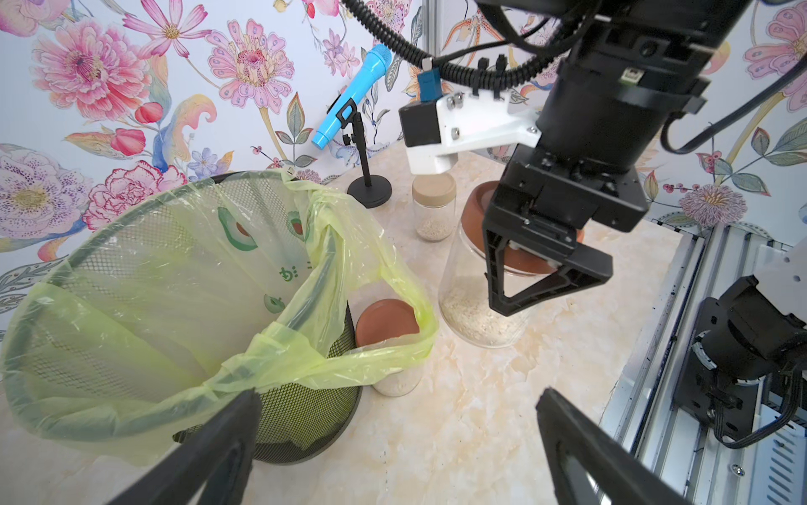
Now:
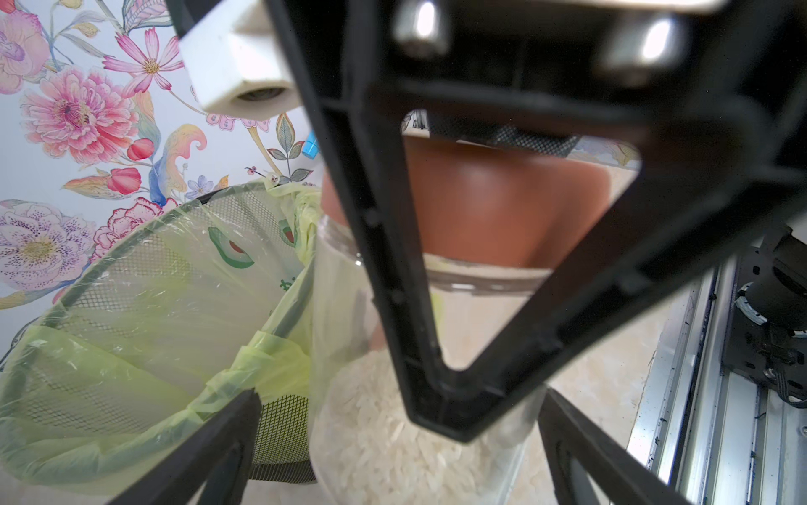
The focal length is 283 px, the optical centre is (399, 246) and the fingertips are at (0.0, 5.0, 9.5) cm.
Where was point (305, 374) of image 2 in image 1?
[309, 365]
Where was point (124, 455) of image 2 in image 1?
[141, 421]
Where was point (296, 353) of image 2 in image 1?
[305, 346]
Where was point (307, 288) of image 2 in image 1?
[321, 287]
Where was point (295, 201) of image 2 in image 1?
[311, 198]
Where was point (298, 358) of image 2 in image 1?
[305, 351]
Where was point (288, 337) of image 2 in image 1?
[300, 330]
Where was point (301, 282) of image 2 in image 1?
[316, 281]
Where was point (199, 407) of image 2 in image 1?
[215, 385]
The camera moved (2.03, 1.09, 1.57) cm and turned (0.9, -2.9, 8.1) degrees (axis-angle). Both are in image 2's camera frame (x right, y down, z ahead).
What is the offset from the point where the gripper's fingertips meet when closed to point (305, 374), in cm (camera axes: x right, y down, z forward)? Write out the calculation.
Match in image 1: (309, 365)
Lens distortion: small
Corrected for the turn = (309, 365) rotated by (-0.9, 2.9, -8.1) degrees = (342, 379)
Disparity in x = 342 - 305 = 37 px
Pixels from centre = 342 - 399 = -57 px
Depth = (focal length * move right - pixels from centre * move ahead) / disparity = (283 * 2.03 - (-57) * 1.57) / 37 = (574.49 - (-89.49)) / 37 = 663.98 / 37 = 17.9 cm
Right of the camera ≈ -6.0 cm
Down from the camera ≈ 7.6 cm
From the fingertips = (right, down, depth) - fingertips = (-6.0, 7.6, 17.9) - (0.0, 5.0, 9.5) = (-6.0, 2.6, 8.4) cm
Between the fingers? no
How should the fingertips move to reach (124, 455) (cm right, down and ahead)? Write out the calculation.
Match in image 1: (141, 421)
Lens distortion: small
Corrected for the turn = (141, 421) rotated by (-0.9, 2.9, -8.1) degrees = (190, 453)
Disparity in x = 190 - 124 = 66 px
Pixels from centre = 190 - 399 = -209 px
Depth = (focal length * move right - pixels from centre * move ahead) / disparity = (283 * 2.03 - (-209) * 1.57) / 66 = (574.49 - (-328.13)) / 66 = 902.62 / 66 = 13.7 cm
Right of the camera ≈ -13.4 cm
Down from the camera ≈ 9.5 cm
From the fingertips = (right, down, depth) - fingertips = (-13.4, 9.5, 13.7) - (0.0, 5.0, 9.5) = (-13.4, 4.5, 4.2) cm
Between the fingers? no
